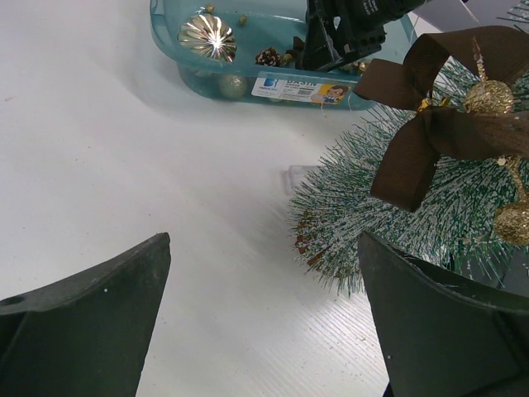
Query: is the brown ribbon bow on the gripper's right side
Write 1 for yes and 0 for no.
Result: 1
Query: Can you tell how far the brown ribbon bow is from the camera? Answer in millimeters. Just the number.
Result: 130
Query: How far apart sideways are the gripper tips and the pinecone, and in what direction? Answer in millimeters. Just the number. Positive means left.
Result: -6
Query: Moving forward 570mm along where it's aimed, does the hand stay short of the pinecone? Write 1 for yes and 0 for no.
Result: 0
